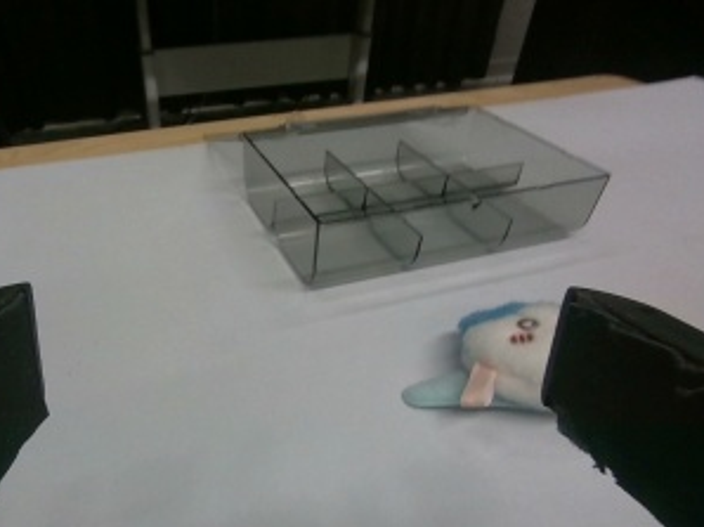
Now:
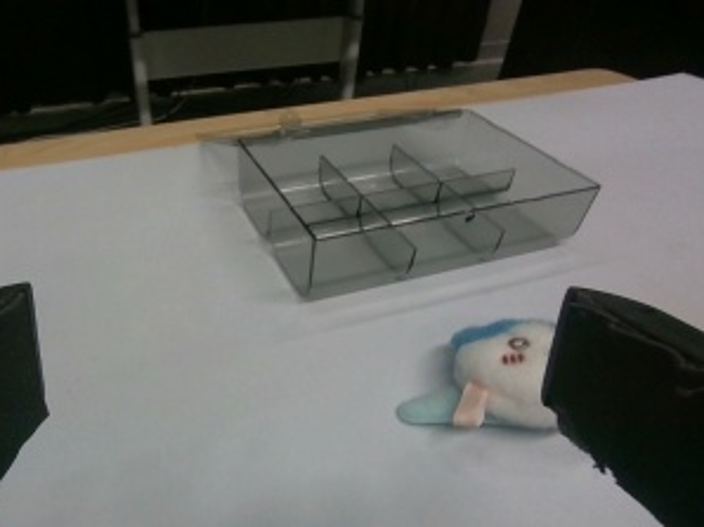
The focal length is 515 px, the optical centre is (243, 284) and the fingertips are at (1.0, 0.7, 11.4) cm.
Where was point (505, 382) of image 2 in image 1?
[514, 361]
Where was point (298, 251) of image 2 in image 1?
[303, 241]
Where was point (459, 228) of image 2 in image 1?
[466, 218]
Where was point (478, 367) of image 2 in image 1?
[486, 347]
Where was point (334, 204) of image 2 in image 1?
[339, 196]
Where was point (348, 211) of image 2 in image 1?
[353, 204]
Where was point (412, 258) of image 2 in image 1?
[417, 247]
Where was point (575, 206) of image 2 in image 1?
[584, 197]
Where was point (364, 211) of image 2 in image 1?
[370, 203]
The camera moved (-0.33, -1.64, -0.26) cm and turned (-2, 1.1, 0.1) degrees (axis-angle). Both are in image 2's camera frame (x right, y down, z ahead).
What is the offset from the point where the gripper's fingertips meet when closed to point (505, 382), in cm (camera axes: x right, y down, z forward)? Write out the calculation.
Same point in image 1: (514, 361)
Lens distortion: small
Corrected for the turn = (514, 361) rotated by (2, -1.1, -0.1) degrees = (500, 342)
Parallax in y = 342 - 382 = -40 px
Pixels from centre = 342 - 284 = 58 px
Depth = (focal length * move down - pixels from centre * move ahead) / parallax = (515 * (-1.64) - 58 * (-0.26)) / (-40) = (-844.6 - (-15.08)) / (-40) = -829.52 / (-40) = 20.7 cm
Right of the camera = (x - centre x) * depth / focal length = (505 - 243) * 20.7 / 515 = 10.5 cm
Down from the camera = (y - centre y) * depth / focal length = (382 - 284) * 20.7 / 515 = 3.9 cm
From the fingertips = (right, down, depth) - fingertips = (10.5, 3.9, 20.7) - (1.0, 0.7, 11.4) = (9.5, 3.2, 9.3) cm
Between the fingers? no
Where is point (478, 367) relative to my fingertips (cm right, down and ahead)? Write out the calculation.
Same point in image 1: (486, 347)
Lens distortion: small
Corrected for the turn = (486, 347) rotated by (2, -1.1, -0.1) degrees = (473, 328)
Parallax in y = 328 - 367 = -39 px
Pixels from centre = 328 - 284 = 44 px
Depth = (focal length * move down - pixels from centre * move ahead) / parallax = (515 * (-1.64) - 44 * (-0.26)) / (-39) = (-844.6 - (-11.44)) / (-39) = -833.16 / (-39) = 21.4 cm
Right of the camera = (x - centre x) * depth / focal length = (478 - 243) * 21.4 / 515 = 9.8 cm
Down from the camera = (y - centre y) * depth / focal length = (367 - 284) * 21.4 / 515 = 3.4 cm
From the fingertips = (right, down, depth) - fingertips = (9.8, 3.4, 21.4) - (1.0, 0.7, 11.4) = (8.8, 2.7, 10.0) cm
Between the fingers? no
